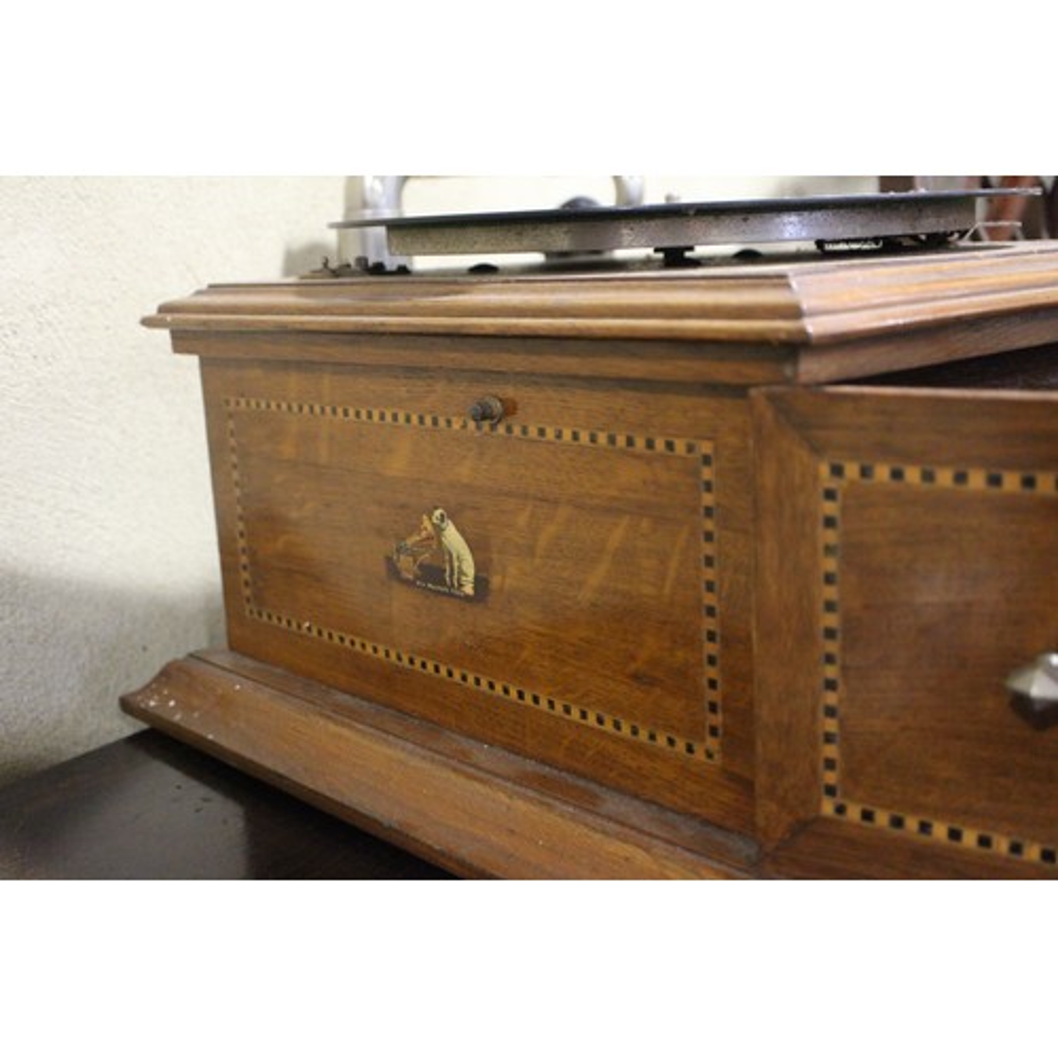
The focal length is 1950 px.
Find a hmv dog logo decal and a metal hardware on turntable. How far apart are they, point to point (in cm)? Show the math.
Hmv dog logo decal: at (439, 559), depth ~ 82.0 cm
Metal hardware on turntable: at (692, 227), depth ~ 79.3 cm
Difference in the image plane ~ 17.1 cm
Depth difference = 82.0 - 79.3 = 2.7 cm
Straight-line distance = sqrt(difference in the image plane**2 + depth difference**2) = sqrt(17.1**2 + 2.7**2) = 17.3 cm
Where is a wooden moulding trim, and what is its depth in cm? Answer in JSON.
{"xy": [506, 326], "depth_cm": 74.7}
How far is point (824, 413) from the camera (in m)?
0.666
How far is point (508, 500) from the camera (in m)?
0.783
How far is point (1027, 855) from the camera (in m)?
0.663
